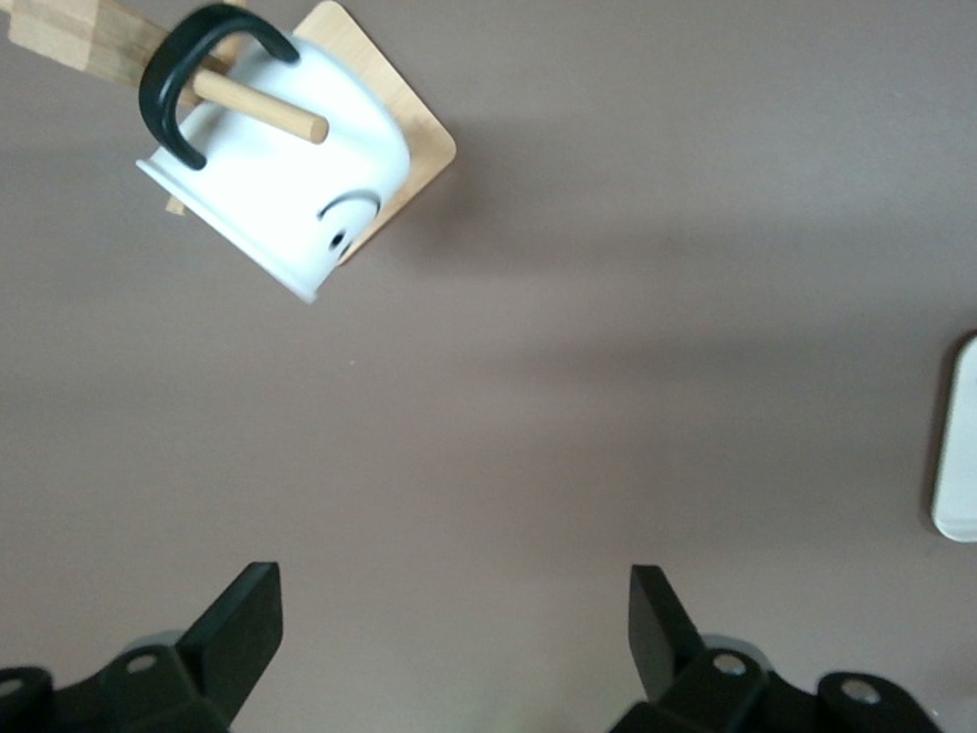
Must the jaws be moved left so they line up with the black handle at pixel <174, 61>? yes
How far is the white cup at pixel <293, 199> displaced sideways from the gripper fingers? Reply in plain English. From here, 0.072 m left.
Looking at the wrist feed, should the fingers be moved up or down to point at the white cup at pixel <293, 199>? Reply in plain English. That's a move up.
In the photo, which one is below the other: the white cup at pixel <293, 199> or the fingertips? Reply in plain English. The fingertips appear below the white cup at pixel <293, 199> in the photo.
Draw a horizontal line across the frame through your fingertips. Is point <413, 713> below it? Yes.
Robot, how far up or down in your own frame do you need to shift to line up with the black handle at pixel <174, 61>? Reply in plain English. Move 0.165 m up.
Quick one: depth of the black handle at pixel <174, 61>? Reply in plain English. Its depth is about 0.201 m.
